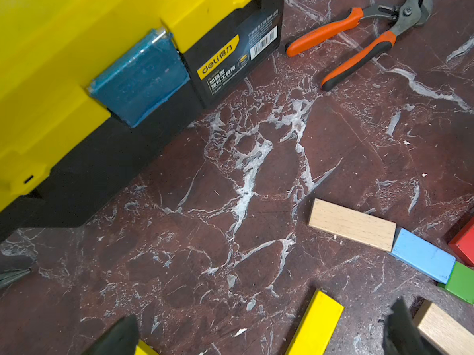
depth of the light-blue block seen at (414,251): 11.1 in
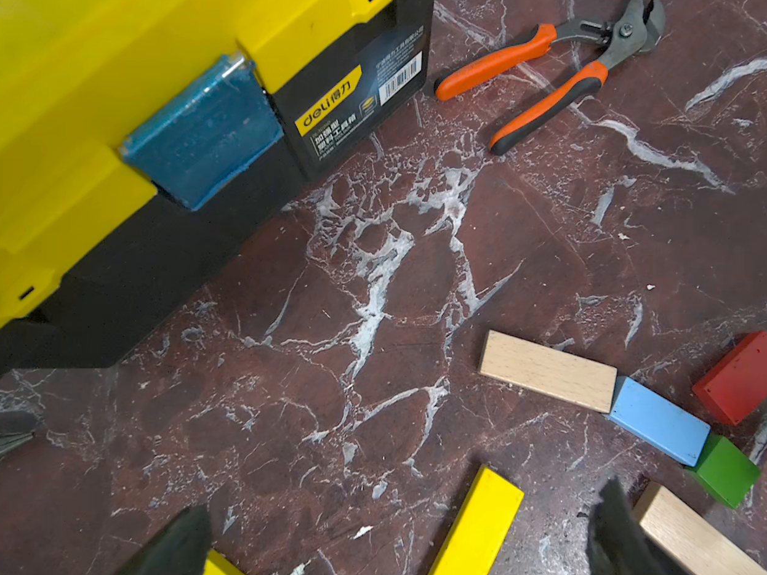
depth of the light-blue block seen at (645,414): 11.0 in
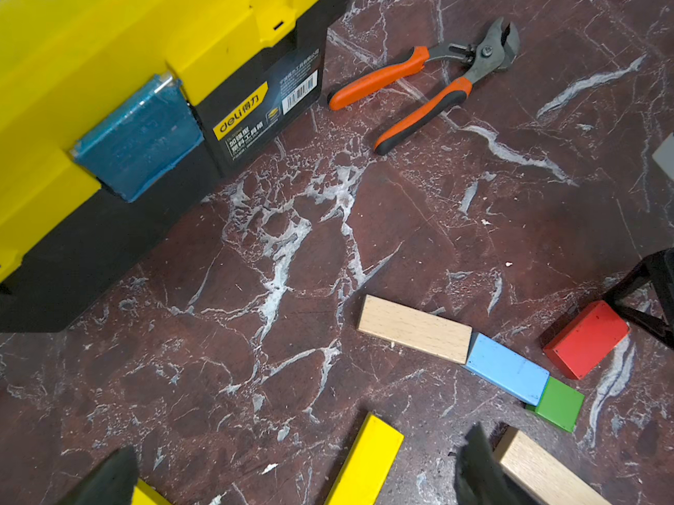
depth of the yellow toolbox: 6.1 in
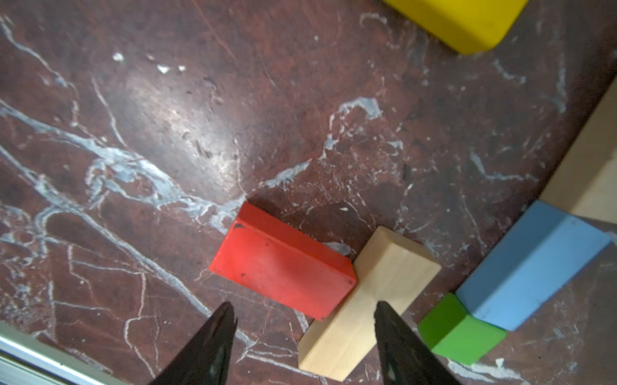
depth of the green cube: 4.5 in
